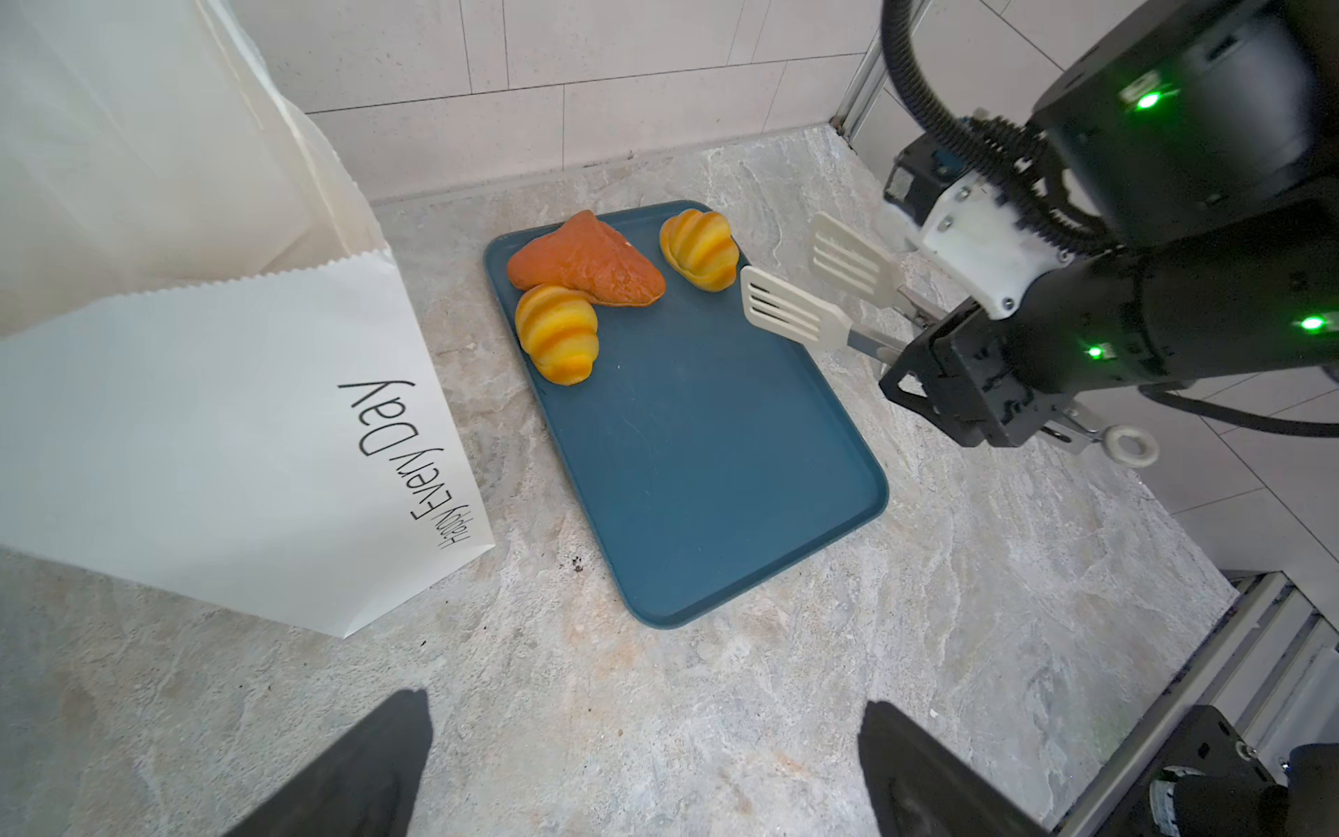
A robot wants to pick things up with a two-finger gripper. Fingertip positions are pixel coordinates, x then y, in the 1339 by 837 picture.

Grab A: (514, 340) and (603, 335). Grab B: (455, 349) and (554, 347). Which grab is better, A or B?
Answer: A

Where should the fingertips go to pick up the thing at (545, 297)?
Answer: [[506, 333], [609, 340]]

